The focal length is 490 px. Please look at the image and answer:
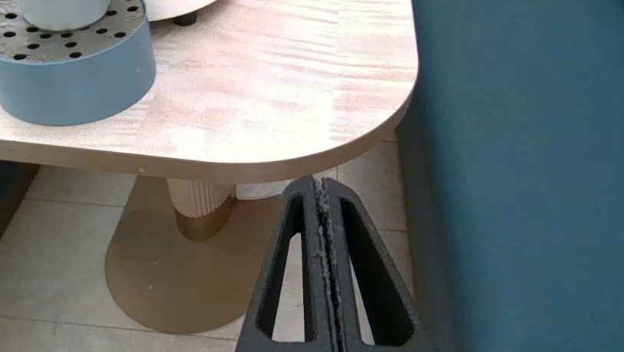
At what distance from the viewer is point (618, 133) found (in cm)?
79.5

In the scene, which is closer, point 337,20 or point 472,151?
point 337,20

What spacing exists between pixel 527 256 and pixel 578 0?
70.8 cm

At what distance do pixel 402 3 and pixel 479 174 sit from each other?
1.200 feet

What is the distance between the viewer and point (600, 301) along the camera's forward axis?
0.58 m

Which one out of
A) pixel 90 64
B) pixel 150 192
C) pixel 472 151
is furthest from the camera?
pixel 150 192

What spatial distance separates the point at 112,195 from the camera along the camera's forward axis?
3.918 ft

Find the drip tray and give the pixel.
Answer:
(61, 64)

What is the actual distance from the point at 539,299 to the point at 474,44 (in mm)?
542

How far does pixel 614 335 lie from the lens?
0.56m

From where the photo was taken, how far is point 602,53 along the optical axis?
94.8cm

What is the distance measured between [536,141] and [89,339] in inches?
34.73

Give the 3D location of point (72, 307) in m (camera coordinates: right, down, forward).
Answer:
(-0.501, 0.274, 0.973)

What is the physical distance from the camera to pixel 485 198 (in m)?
0.69

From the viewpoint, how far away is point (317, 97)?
0.35 metres

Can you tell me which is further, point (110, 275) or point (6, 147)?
point (110, 275)

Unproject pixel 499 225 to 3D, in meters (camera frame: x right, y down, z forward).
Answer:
(0.243, 0.065, 0.660)

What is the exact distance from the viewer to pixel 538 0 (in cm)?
107.5
